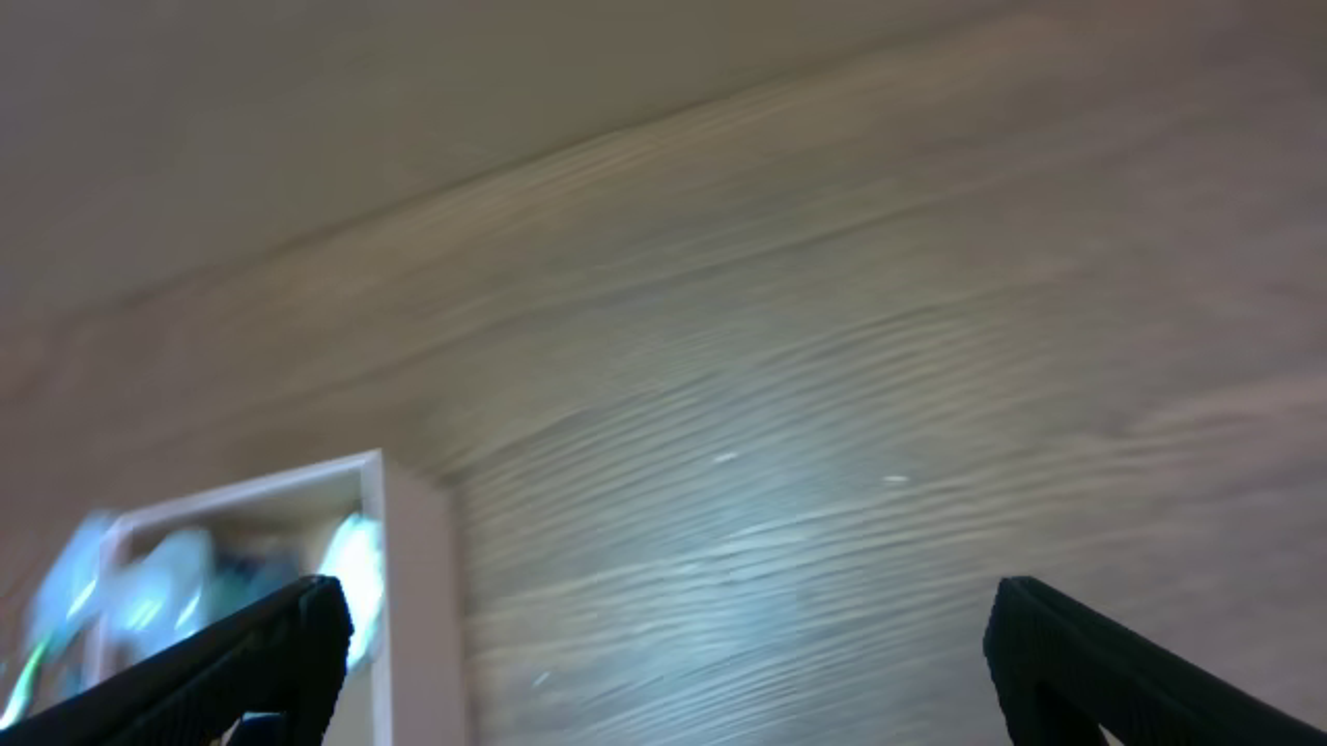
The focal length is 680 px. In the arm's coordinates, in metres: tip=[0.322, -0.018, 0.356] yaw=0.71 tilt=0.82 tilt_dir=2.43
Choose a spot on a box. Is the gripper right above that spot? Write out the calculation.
Box: at (403, 707)
Where the gripper would land: (752, 635)
Gap right in the image ≈ -0.189 m
Gap up in the image ≈ -0.039 m
Image right, in the arm's axes = (cos(yaw), sin(yaw)) = (cos(0.71), sin(0.71)) = (0.758, 0.652)
Image up, in the arm's axes = (-sin(yaw), cos(yaw)) = (-0.652, 0.758)
Move = gap right * image right + gap up * image up = -0.189 * (0.758, 0.652) + (-0.039) * (-0.652, 0.758) = (-0.118, -0.153) m
Target = tip + move = (0.322, -0.018) + (-0.118, -0.153) = (0.204, -0.171) m
Length of the move = sqrt((-0.118)^2 + (-0.153)^2) = 0.193 m
Lined up (within 0.02 m)? 0.193 >= 0.02, so no
